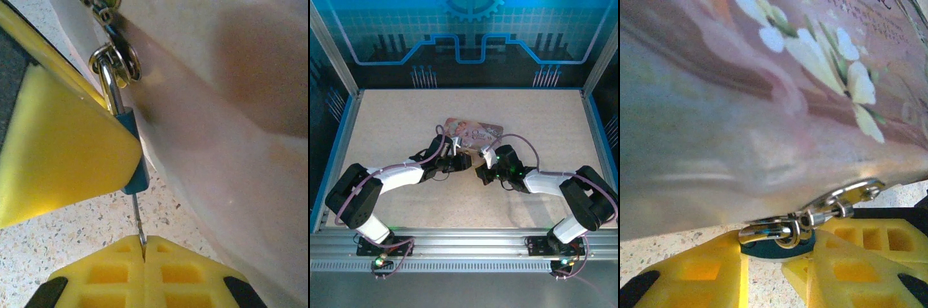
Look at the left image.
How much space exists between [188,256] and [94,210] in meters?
0.11

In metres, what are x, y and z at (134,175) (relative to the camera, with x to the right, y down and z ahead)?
(-0.006, 0.007, 0.082)

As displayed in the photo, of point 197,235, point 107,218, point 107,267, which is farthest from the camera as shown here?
point 107,218

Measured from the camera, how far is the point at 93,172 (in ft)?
0.20

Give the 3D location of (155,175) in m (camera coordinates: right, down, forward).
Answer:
(0.001, 0.014, 0.168)

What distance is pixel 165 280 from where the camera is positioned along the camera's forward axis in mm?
71

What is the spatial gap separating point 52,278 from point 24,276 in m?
0.13

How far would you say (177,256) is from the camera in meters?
0.07

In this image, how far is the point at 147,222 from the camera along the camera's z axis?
15.6 cm

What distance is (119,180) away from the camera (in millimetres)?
72

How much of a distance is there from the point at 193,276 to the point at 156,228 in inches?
3.26

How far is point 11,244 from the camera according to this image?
178mm

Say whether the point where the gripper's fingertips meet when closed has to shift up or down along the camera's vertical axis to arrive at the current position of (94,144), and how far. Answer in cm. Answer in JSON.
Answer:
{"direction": "up", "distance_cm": 3.8}

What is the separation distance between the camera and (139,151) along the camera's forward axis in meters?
0.07

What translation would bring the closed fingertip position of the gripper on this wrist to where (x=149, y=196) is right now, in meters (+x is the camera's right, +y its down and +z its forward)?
(0.001, -0.008, 0.071)

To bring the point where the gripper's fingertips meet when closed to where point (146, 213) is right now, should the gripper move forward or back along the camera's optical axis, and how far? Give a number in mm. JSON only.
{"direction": "forward", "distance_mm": 67}

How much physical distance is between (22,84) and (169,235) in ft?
0.42

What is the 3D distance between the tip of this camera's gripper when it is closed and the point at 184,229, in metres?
0.06

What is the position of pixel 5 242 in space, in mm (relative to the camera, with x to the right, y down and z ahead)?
(-112, 67, 180)

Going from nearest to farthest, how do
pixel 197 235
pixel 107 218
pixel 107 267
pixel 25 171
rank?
pixel 25 171
pixel 107 267
pixel 197 235
pixel 107 218

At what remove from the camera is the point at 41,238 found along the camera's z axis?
0.17 metres

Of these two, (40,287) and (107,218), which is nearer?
(40,287)

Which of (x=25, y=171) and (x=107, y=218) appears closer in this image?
(x=25, y=171)

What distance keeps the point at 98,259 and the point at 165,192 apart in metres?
0.09

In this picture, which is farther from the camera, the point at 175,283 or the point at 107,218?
the point at 107,218

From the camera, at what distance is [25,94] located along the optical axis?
4.2cm
